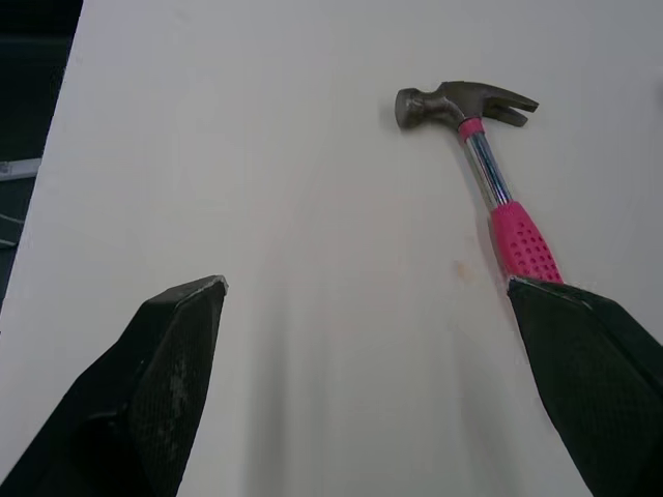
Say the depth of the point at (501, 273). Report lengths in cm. Approximately 18.8 cm.
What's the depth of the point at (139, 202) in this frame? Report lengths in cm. I'd estimate 19.4 cm.
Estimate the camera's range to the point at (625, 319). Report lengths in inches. Depth: 2.8 in.
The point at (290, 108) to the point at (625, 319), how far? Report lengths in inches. ~7.5 in
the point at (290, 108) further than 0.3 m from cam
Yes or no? no
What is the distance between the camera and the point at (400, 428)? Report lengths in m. Close to 0.161 m.
